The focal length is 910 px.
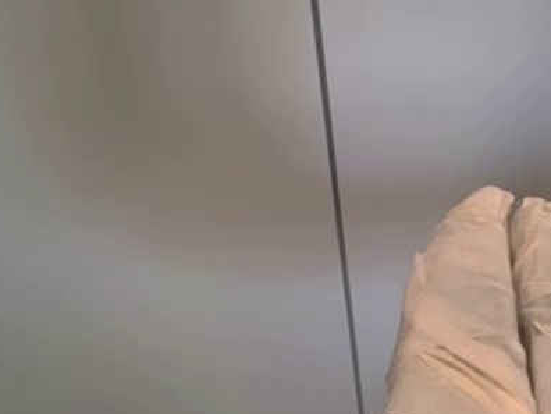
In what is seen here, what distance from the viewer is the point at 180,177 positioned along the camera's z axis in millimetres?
627

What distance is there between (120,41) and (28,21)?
5.0cm

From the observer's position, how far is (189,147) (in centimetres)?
60.8

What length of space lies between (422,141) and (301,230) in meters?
0.119

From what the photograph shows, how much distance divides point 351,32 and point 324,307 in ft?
0.841

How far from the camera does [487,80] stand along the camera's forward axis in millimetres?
549

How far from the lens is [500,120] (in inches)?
22.40

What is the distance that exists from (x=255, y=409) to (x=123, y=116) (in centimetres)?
34.8

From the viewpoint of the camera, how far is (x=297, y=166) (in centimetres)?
61.3

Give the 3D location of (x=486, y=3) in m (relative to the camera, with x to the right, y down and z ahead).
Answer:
(0.120, -0.116, 0.511)

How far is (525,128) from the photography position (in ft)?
1.879

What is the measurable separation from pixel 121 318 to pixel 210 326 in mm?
69

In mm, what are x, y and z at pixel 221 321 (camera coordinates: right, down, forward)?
(-42, 92, 739)

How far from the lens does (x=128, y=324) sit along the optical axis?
749 mm

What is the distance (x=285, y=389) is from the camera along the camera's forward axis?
31.77 inches

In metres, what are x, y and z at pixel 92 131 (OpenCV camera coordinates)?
(-0.113, -0.046, 0.604)

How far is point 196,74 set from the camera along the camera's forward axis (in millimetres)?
565

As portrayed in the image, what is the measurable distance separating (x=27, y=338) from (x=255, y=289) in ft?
0.648
